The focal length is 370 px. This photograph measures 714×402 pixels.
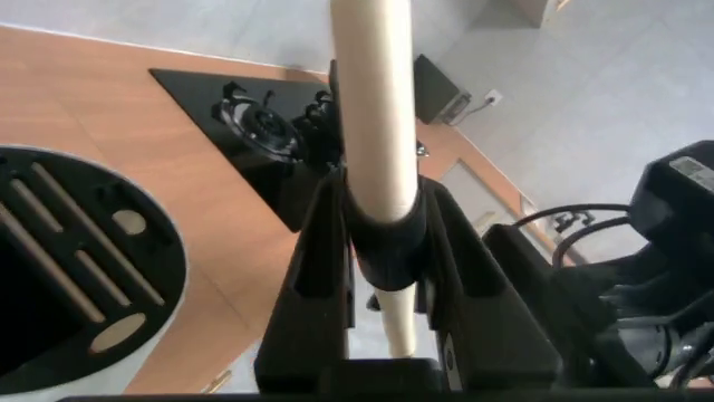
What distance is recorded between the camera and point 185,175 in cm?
50.4

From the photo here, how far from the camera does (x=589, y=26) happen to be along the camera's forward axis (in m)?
1.292

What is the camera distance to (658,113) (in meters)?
1.273

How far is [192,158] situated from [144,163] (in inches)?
2.92

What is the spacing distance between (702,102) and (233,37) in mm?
1501

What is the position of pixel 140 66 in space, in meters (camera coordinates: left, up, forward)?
(0.363, 0.233, 0.615)

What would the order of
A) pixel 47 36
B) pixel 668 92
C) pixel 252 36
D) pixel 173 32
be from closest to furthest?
pixel 47 36 → pixel 173 32 → pixel 252 36 → pixel 668 92

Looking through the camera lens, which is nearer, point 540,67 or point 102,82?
point 102,82

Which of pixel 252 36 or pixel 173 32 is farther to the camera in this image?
pixel 252 36

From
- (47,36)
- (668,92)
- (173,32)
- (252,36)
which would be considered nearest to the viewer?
(47,36)

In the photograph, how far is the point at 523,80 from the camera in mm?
1438

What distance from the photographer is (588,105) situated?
1.357m

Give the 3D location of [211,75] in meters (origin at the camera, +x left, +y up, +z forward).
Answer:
(0.294, 0.265, 0.750)

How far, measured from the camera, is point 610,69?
1.298 m

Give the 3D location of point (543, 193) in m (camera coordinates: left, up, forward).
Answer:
(-0.778, 0.043, 1.493)

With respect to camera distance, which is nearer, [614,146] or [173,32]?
[173,32]

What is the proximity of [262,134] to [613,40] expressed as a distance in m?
1.308

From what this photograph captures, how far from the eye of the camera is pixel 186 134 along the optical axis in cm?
57.6

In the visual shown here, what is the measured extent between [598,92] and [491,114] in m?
0.383

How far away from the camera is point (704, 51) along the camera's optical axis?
1179mm

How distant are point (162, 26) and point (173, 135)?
260 millimetres

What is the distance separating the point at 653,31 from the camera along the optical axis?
3.983ft

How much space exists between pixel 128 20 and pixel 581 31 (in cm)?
142.6
